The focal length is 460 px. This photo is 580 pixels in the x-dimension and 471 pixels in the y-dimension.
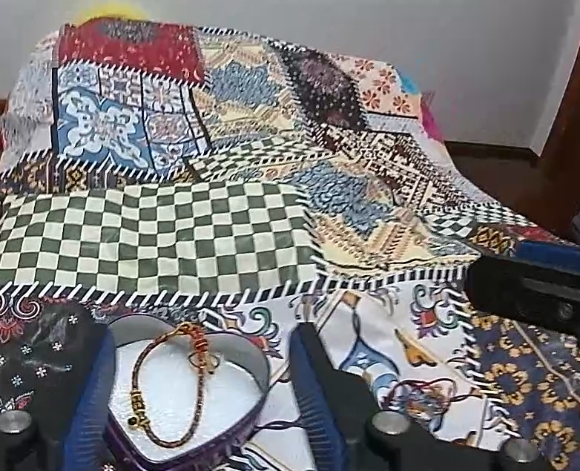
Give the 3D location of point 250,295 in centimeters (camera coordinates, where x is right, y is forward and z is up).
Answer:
(-2.8, 32.5, -4.3)

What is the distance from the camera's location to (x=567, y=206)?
1.944 meters

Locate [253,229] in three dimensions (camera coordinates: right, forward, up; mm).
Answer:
(-28, 347, 5)

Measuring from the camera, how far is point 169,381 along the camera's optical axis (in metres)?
0.235

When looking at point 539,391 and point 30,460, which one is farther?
point 539,391

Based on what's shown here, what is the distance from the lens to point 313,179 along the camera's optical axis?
442mm

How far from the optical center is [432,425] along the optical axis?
272mm

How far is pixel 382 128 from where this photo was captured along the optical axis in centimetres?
78.7

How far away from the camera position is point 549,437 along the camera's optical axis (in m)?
0.269

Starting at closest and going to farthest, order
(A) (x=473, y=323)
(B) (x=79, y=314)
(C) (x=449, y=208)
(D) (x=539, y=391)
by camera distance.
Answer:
(B) (x=79, y=314)
(D) (x=539, y=391)
(A) (x=473, y=323)
(C) (x=449, y=208)

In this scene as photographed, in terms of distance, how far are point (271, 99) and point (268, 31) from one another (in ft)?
2.912

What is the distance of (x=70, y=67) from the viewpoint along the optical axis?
55.4cm

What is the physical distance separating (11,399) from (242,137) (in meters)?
0.463

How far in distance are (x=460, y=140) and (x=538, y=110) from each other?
535 millimetres

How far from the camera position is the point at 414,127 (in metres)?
0.830

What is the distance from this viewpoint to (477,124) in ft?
6.715

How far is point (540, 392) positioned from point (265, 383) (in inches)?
8.82

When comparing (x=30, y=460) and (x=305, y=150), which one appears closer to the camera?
(x=30, y=460)

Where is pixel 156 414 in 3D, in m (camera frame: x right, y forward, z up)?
(-0.066, 0.217, -0.094)

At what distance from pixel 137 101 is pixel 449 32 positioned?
152.7 cm

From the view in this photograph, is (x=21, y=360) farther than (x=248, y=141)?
No

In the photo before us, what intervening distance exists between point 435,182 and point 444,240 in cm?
29.6

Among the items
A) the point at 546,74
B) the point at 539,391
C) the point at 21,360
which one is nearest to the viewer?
the point at 21,360
